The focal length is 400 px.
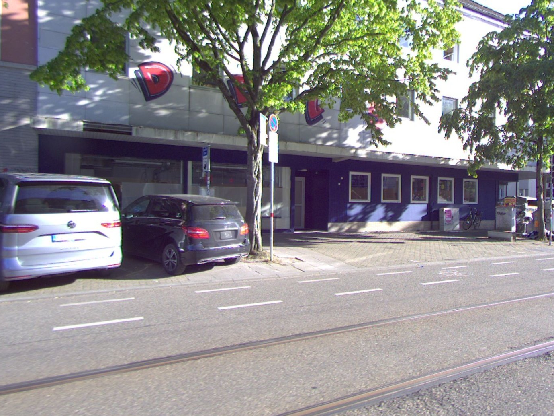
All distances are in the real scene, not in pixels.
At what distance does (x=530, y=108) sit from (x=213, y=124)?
39.1ft

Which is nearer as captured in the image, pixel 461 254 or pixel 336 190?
pixel 461 254

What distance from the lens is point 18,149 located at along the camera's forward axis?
12.5m

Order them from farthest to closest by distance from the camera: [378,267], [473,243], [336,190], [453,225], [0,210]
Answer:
[453,225] > [336,190] > [473,243] > [378,267] > [0,210]

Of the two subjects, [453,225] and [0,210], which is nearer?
[0,210]

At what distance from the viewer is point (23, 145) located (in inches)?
494

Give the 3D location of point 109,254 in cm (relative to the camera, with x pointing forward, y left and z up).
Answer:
(747, 295, -80)

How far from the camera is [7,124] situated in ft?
40.6

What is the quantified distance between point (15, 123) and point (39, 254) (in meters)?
7.43

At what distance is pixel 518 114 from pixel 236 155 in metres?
10.4

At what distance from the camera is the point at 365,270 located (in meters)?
8.43

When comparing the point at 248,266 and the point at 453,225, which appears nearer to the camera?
the point at 248,266

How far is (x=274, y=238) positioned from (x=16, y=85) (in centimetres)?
872

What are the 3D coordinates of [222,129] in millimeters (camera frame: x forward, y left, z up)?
(13259, 1743, 2471)

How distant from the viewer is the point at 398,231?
638 inches

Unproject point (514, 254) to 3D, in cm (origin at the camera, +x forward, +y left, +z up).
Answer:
(1108, -706, -132)

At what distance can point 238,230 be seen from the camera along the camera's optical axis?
8703 millimetres

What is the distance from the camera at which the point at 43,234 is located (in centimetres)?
686

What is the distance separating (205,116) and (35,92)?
499 centimetres

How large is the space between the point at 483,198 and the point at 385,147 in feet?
28.5

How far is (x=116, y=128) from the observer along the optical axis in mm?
12073

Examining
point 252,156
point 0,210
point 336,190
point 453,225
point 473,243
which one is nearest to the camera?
point 0,210

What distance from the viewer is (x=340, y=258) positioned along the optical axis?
9912 millimetres
